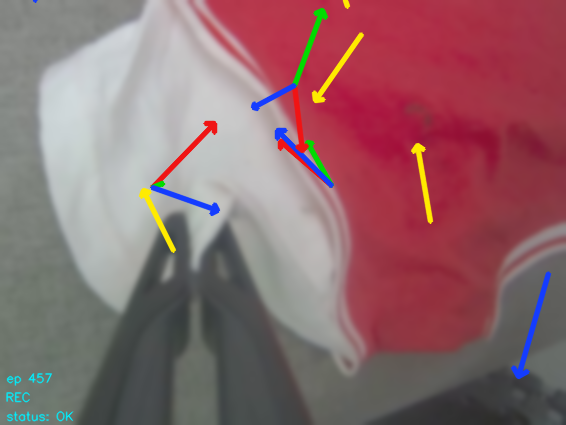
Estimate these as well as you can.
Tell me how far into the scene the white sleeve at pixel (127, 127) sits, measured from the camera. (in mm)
The white sleeve at pixel (127, 127) has a depth from the camera of 136 millimeters.
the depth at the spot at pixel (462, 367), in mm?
The camera sees the spot at pixel (462, 367) at a depth of 240 millimeters.
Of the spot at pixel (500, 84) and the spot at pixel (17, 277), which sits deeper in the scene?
Out of the spot at pixel (500, 84) and the spot at pixel (17, 277), the one further from the camera is the spot at pixel (500, 84).
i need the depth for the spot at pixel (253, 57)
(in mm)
The spot at pixel (253, 57) sits 166 millimeters from the camera.
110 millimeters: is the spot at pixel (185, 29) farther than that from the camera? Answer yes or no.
yes
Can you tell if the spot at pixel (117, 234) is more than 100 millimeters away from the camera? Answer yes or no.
yes
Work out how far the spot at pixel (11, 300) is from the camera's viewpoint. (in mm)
Relative to the camera, the spot at pixel (11, 300) sits at a depth of 128 millimeters.
